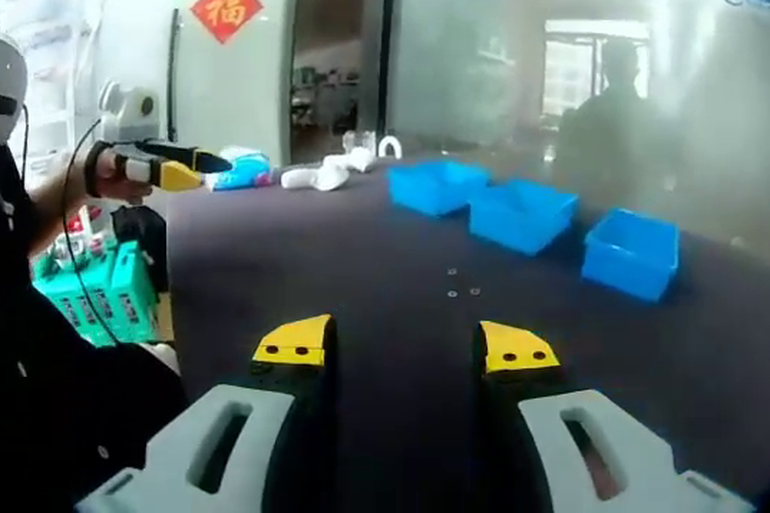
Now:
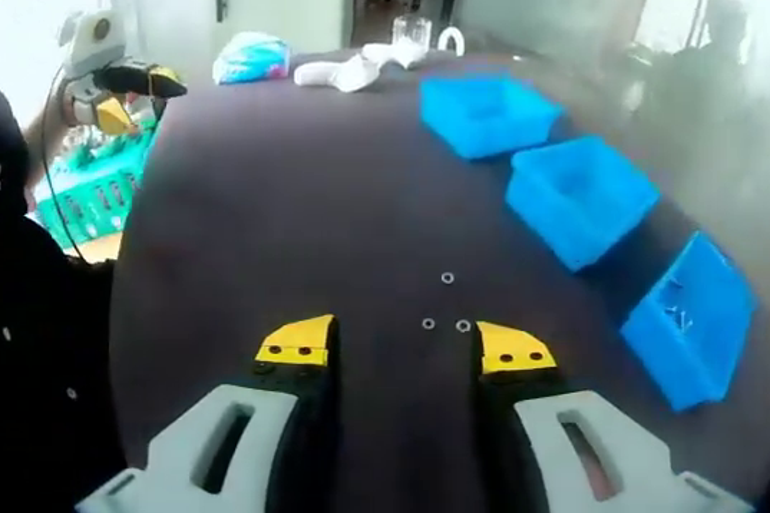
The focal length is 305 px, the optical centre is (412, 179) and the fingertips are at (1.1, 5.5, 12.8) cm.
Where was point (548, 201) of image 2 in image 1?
[499, 218]
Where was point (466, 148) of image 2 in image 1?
[434, 207]
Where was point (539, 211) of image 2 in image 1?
[495, 226]
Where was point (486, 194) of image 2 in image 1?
[457, 231]
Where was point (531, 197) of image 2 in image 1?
[486, 219]
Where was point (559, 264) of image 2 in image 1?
[522, 255]
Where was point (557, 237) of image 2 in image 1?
[513, 238]
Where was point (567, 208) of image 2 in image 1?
[513, 214]
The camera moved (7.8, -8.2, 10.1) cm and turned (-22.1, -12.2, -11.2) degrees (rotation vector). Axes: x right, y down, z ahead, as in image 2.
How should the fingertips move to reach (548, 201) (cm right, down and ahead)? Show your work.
Same point in image 1: (499, 218)
Lens distortion: small
Corrected for the turn = (499, 218) rotated by (22.1, 12.2, 11.2) degrees = (579, 122)
Shift in y = 122 - 201 = -79 px
Pixels from centre = 122 - 179 = -57 px
Depth = (focal length * move down - pixels from centre * move ahead) / shift = (305 * (-8.2) - (-57) * 10.1) / (-79) = (-2501 - (-575.7)) / (-79) = -1925.3 / (-79) = 24.4 cm
Right of the camera ~ 11.7 cm
Down from the camera ~ 1.9 cm
Offset = (right, down, depth) - fingertips = (11.7, 1.9, 24.4) - (1.1, 5.5, 12.8) = (10.6, -3.6, 11.6) cm
Between the fingers? no
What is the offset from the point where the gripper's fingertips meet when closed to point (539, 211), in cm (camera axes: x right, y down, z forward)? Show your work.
Same point in image 1: (495, 226)
Lens distortion: small
Corrected for the turn = (495, 226) rotated by (22.1, 12.2, 11.2) degrees = (571, 130)
Shift in y = 130 - 211 = -81 px
Pixels from centre = 130 - 179 = -49 px
Depth = (focal length * move down - pixels from centre * move ahead) / shift = (305 * (-8.2) - (-49) * 10.1) / (-81) = (-2501 - (-494.9)) / (-81) = -2006.1 / (-81) = 24.8 cm
Right of the camera ~ 11.1 cm
Down from the camera ~ 2.8 cm
Offset = (right, down, depth) - fingertips = (11.1, 2.8, 24.8) - (1.1, 5.5, 12.8) = (10.0, -2.7, 12.0) cm
Between the fingers? no
